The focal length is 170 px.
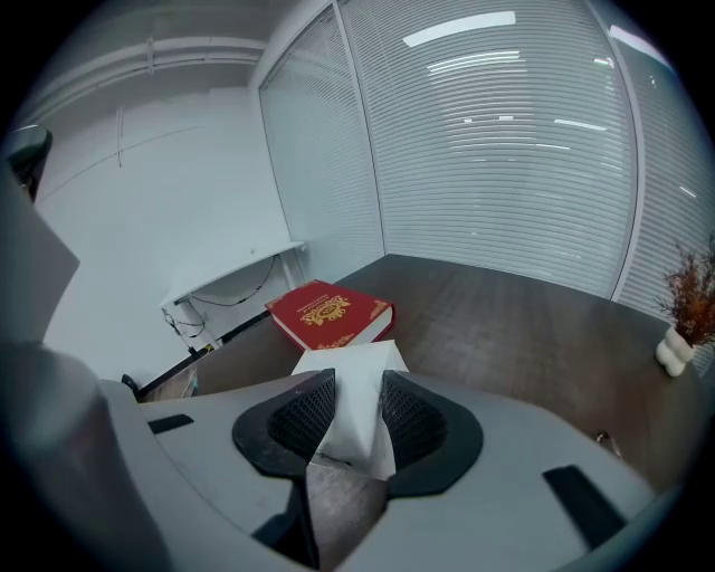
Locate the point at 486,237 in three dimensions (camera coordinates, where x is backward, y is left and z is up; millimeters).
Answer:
(-529, -478, 191)

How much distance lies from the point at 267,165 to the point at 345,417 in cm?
182.6

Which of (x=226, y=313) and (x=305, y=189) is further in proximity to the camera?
(x=226, y=313)

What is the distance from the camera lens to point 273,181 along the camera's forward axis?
4.242 ft

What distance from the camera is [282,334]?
0.366 metres

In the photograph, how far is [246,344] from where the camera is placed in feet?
1.133

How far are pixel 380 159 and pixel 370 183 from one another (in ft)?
0.427

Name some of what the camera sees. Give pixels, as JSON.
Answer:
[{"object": "white tissue", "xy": [349, 437]}]

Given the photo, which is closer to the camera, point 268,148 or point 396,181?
point 396,181

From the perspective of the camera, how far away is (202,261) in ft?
3.665

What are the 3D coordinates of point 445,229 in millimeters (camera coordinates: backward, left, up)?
(-632, -356, 243)

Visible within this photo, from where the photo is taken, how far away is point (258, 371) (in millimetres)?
273

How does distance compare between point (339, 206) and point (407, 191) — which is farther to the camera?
point (339, 206)

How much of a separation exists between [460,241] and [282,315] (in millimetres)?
682

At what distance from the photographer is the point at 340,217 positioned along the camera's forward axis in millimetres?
1009

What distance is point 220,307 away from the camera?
125.3 centimetres

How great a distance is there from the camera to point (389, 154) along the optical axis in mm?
623

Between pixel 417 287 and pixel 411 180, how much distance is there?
48.7cm
